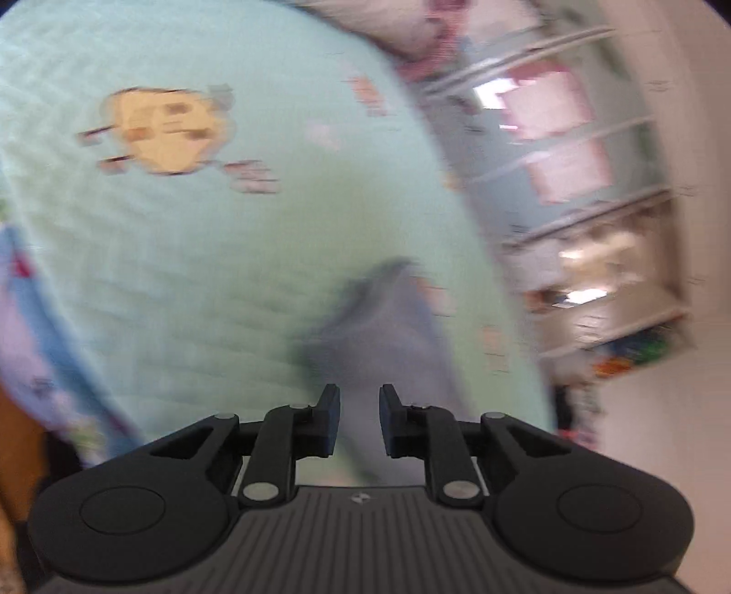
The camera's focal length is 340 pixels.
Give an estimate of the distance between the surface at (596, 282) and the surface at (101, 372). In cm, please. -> It's about 362.7 cm.
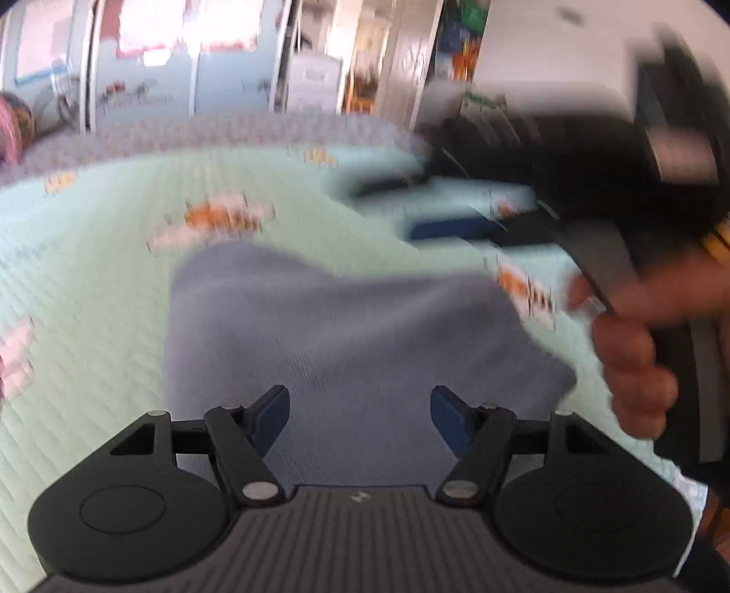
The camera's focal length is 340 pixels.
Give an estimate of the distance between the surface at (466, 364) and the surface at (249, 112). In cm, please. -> It's about 129.0 cm.
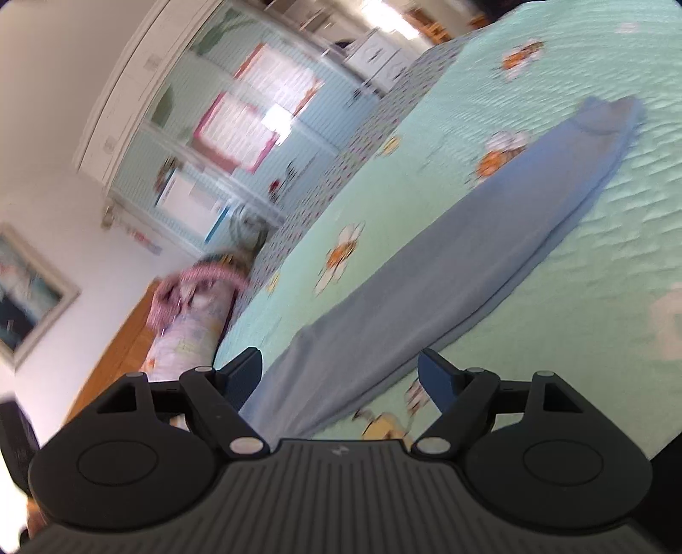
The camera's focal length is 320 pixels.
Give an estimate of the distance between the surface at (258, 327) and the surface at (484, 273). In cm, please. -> It's about 72.4 cm.
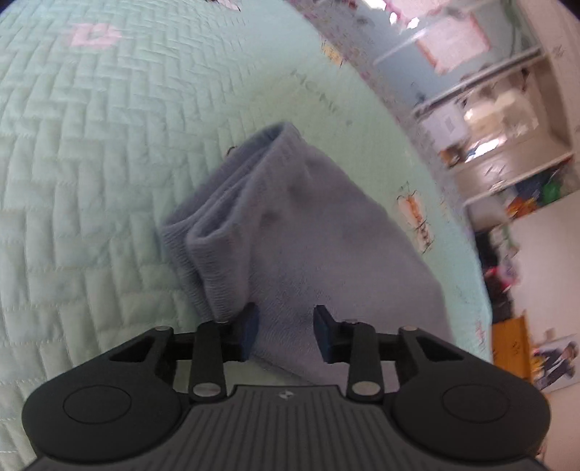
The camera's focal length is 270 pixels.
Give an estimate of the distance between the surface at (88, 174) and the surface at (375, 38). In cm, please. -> It's about 221.8 cm.
